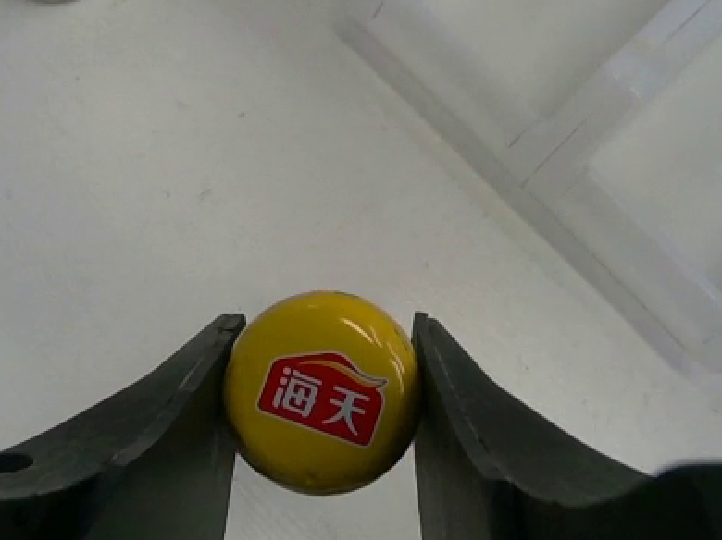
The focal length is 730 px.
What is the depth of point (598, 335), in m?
0.348
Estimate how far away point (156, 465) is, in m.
0.083
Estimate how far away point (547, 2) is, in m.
0.379
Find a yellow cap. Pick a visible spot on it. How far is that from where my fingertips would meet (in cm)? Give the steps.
Where the fingertips would meet: pixel (328, 335), depth ≈ 14.9 cm
Yellow cap: pixel (319, 387), depth ≈ 11.5 cm
Forward = object depth − fingertip depth = 11.5 − 14.9 = -3.4 cm
Right of the fingertips ≈ 0.0 cm
Down from the fingertips ≈ 0.4 cm
Distance = √(forward² + right² + down²) = √((-3.4)² + 0.0² + 0.4²) = 3.4 cm
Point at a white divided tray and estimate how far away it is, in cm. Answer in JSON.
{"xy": [665, 12], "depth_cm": 29.7}
